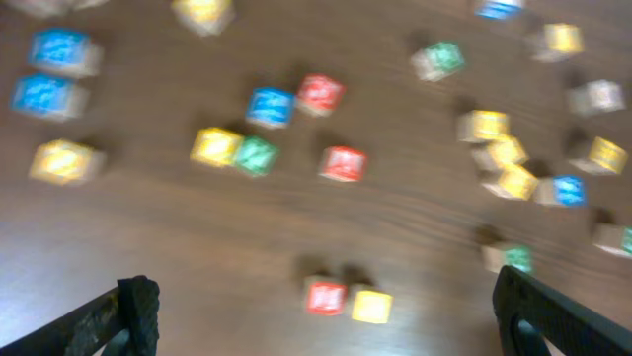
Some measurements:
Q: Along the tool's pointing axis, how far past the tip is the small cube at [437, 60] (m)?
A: 0.306m
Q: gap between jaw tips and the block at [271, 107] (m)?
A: 0.253m
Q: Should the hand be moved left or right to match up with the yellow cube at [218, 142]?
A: Left
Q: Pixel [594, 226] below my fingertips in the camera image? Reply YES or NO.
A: NO
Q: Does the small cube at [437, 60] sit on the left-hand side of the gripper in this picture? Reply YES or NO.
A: NO
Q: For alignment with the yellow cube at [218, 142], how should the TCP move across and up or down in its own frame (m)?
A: Left by 0.095m, down by 0.034m
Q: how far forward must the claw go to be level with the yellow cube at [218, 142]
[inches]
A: 8.8in
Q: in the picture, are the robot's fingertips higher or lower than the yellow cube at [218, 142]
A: Lower
